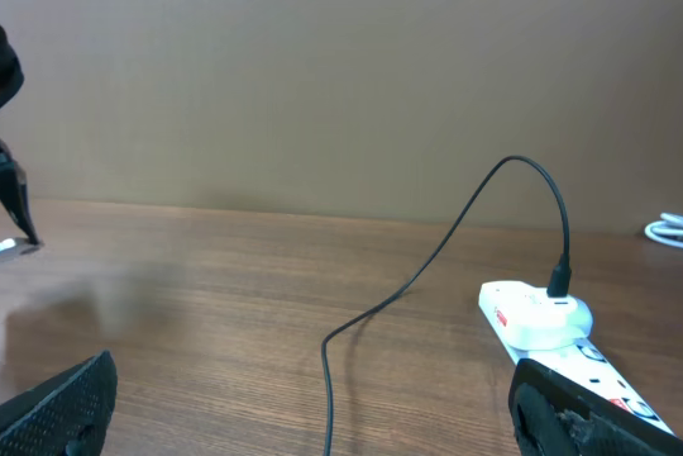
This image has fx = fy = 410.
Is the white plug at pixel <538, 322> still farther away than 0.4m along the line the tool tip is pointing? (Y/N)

N

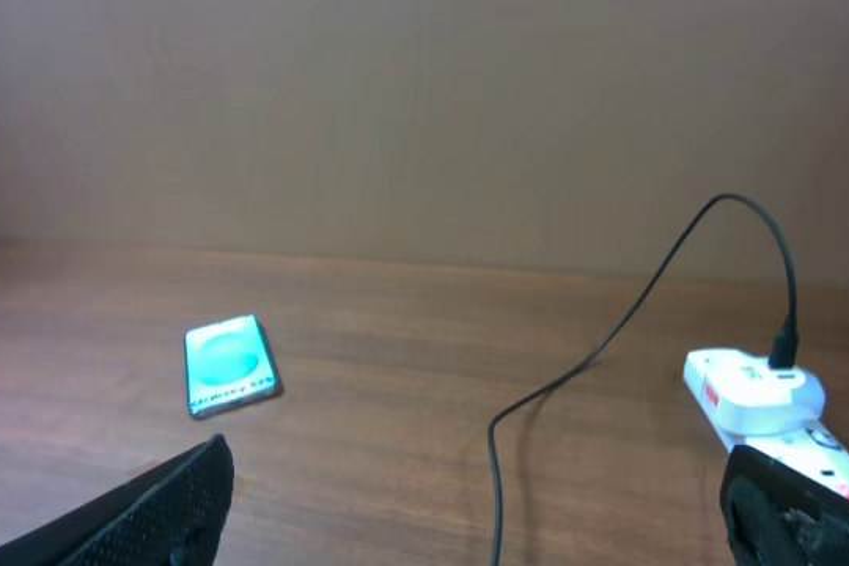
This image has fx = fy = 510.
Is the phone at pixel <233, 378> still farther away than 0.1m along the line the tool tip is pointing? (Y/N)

Y

